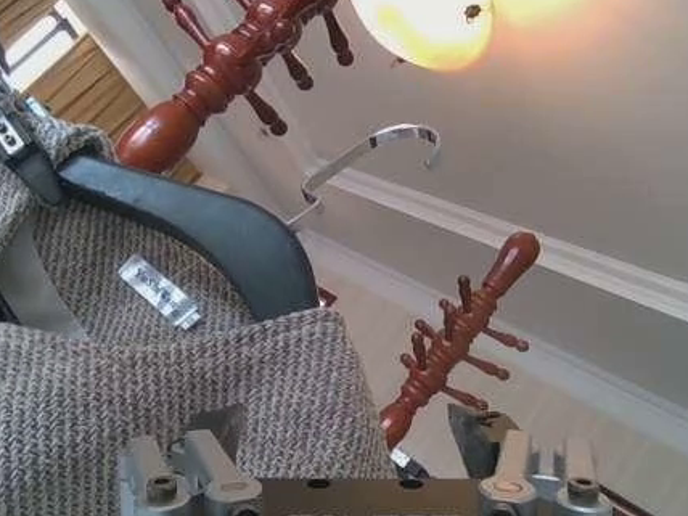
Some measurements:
From where this photo was taken, how far away is pixel (669, 195) (m)?
2.44 metres
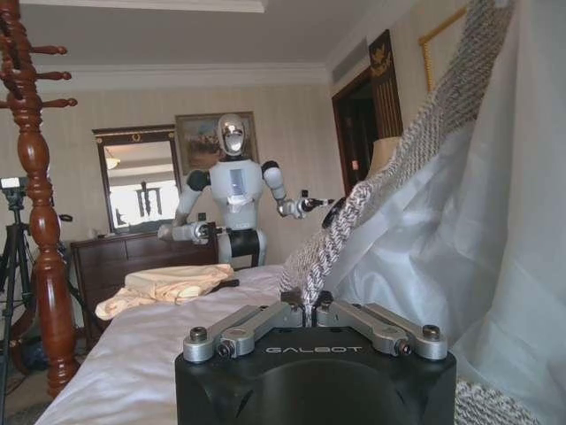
From where this photo was taken, how far away is pixel (315, 168) (m)?
3.93 metres
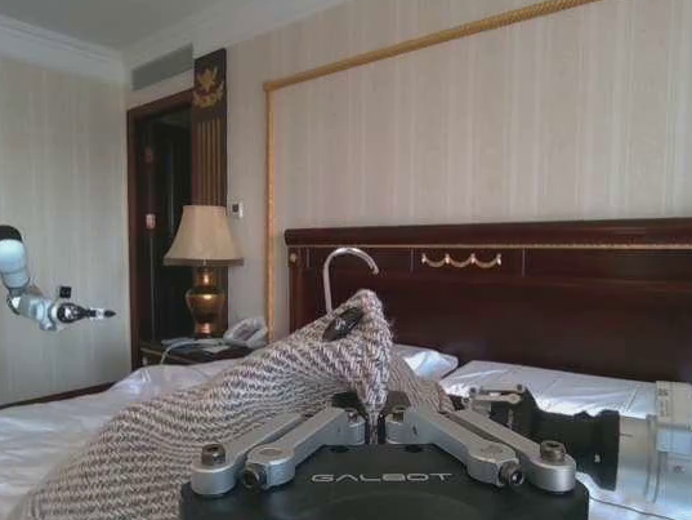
From where this photo was taken, how far away is pixel (480, 29) (m)?
2.05 metres
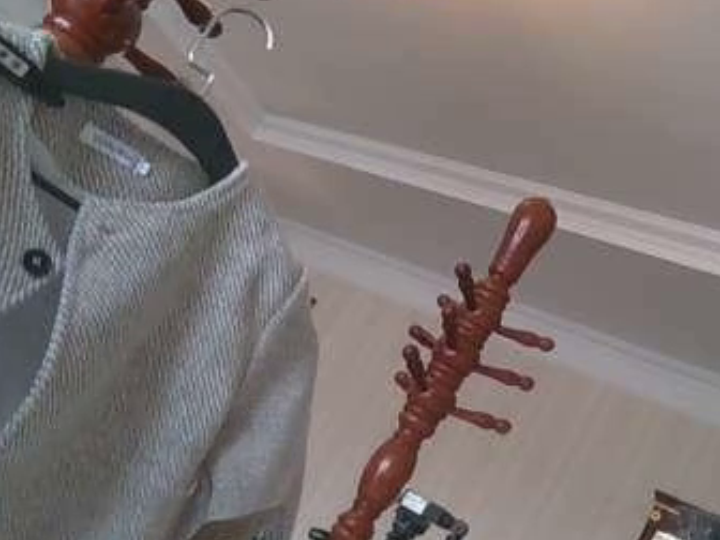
From where this photo was taken, how far away is pixel (348, 258) (m)?
5.15 metres
